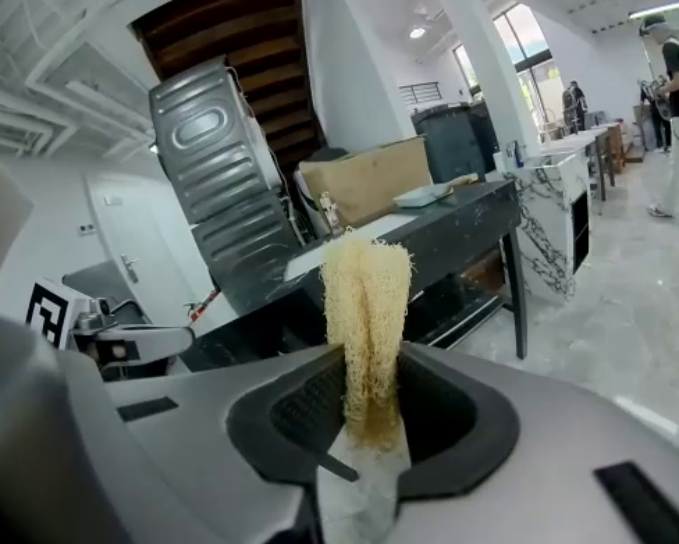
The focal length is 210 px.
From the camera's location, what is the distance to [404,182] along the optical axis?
35.39 inches

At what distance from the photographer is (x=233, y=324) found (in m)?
0.430

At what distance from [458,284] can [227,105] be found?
1543 mm

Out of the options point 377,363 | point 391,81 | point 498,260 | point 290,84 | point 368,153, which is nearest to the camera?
point 377,363

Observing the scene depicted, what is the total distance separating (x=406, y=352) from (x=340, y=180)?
2.841 ft

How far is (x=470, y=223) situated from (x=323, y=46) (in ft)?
6.808

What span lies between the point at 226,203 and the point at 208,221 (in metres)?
0.139

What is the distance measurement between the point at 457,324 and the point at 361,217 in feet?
2.035

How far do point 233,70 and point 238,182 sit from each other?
29.13 inches

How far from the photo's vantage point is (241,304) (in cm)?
50.9

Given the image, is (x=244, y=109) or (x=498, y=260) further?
(x=498, y=260)

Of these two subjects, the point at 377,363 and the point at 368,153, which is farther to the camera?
the point at 368,153

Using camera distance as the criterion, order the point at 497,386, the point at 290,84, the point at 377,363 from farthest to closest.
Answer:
1. the point at 290,84
2. the point at 377,363
3. the point at 497,386

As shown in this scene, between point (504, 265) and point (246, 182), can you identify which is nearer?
point (246, 182)

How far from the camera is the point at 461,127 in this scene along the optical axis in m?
1.172

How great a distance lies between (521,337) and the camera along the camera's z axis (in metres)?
0.705

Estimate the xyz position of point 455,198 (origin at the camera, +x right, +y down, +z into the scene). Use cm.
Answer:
(35.2, -22.1, 54.7)

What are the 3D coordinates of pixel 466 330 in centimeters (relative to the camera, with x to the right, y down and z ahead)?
(47.4, 23.9, 70.7)

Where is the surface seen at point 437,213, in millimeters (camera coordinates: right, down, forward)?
(251, -148, 484)

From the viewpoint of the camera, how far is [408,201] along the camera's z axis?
67.9cm

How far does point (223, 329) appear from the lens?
0.429 m

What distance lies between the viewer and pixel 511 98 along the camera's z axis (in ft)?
2.733

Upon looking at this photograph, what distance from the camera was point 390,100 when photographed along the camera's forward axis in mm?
958
